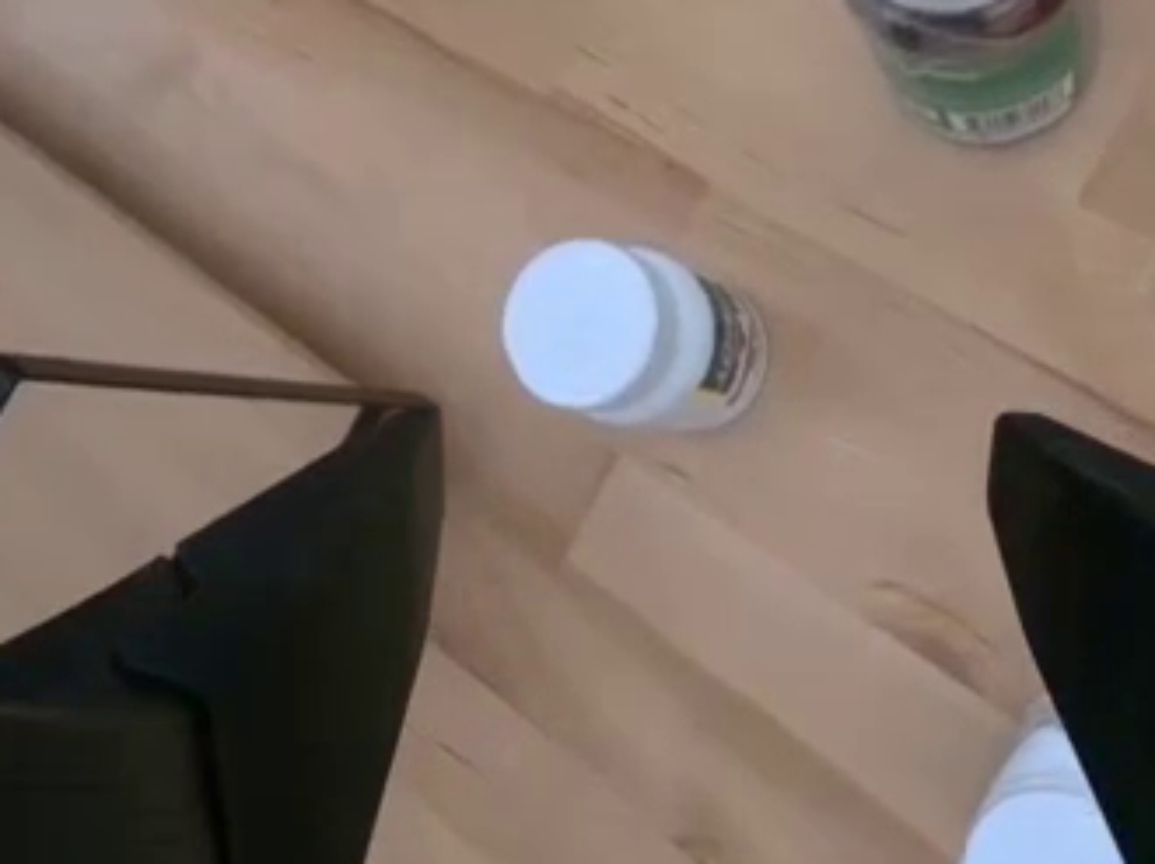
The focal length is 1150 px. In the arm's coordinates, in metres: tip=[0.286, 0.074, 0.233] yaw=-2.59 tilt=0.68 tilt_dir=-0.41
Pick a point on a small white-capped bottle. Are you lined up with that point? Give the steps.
Small white-capped bottle: pixel (631, 337)
Spot straight below the gripper: (1018, 469)
Gap right in the picture: about -0.080 m
Gap up in the picture: about 0.033 m
Picture right, in the arm's axes = (cos(yaw), sin(yaw)) = (cos(-2.59), sin(-2.59)) = (-0.852, -0.524)
Picture up, in the arm's axes = (-sin(yaw), cos(yaw)) = (0.524, -0.852)
Move = gap right * picture right + gap up * picture up = -0.080 * (-0.852, -0.524) + 0.033 * (0.524, -0.852) = (0.085, 0.014) m
Goal = tip + move = (0.286, 0.074) + (0.085, 0.014) = (0.371, 0.088) m
Distance to move = sqrt(0.085^2 + 0.014^2) = 0.086 m
Lined up (within 0.02 m)? 0.086 >= 0.02, so no
